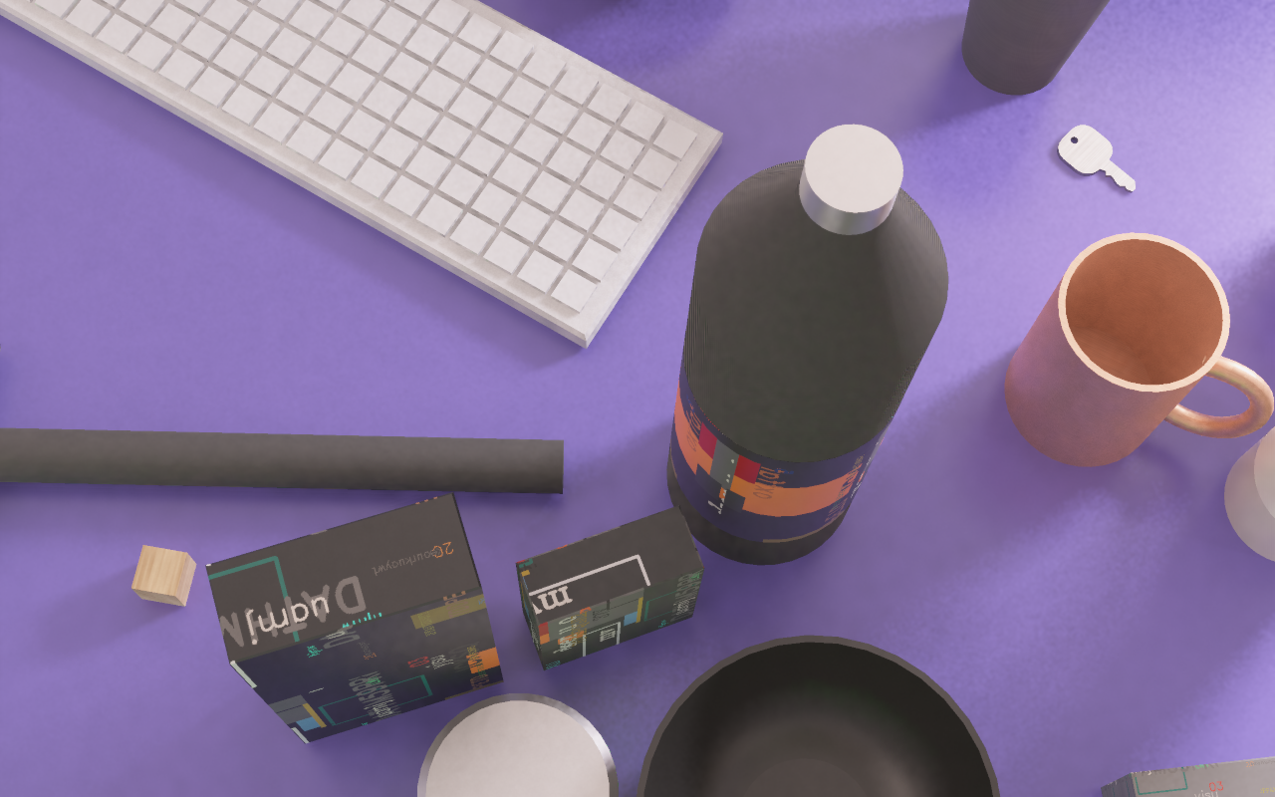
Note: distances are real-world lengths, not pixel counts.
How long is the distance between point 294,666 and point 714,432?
7.08 inches

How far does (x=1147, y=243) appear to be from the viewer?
0.768m

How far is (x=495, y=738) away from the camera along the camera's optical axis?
29.65 inches

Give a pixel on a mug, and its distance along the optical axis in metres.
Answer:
[1134,337], 0.845 metres

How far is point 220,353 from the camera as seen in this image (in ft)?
2.777

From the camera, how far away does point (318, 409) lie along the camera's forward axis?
2.749ft

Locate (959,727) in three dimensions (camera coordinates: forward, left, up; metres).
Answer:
(0.749, -0.136, -0.139)

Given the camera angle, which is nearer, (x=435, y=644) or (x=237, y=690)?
(x=435, y=644)

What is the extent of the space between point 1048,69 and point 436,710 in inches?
16.92

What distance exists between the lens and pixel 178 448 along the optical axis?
80.3 cm

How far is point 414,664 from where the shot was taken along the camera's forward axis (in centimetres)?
70.9

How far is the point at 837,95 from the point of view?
903mm

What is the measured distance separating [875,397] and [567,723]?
0.743ft

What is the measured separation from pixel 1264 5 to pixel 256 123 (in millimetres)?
522

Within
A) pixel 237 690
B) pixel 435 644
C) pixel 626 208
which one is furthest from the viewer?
pixel 626 208

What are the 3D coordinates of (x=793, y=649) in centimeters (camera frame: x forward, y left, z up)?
(75.8, -6.7, -10.7)

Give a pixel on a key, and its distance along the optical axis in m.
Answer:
[1092,155], 0.891 m

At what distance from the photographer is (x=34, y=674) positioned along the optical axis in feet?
2.599

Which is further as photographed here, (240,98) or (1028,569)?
(240,98)
